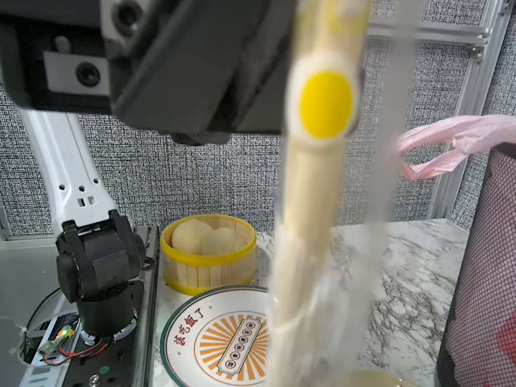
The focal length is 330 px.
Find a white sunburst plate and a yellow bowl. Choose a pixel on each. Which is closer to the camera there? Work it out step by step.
White sunburst plate: pixel (214, 340), depth ≈ 44.7 cm
Yellow bowl: pixel (195, 274), depth ≈ 51.8 cm
Comparison: 44.7 < 51.8
Closer to the camera: white sunburst plate
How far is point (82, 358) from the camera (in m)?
0.404
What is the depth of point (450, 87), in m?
0.779
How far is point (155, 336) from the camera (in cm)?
45.5
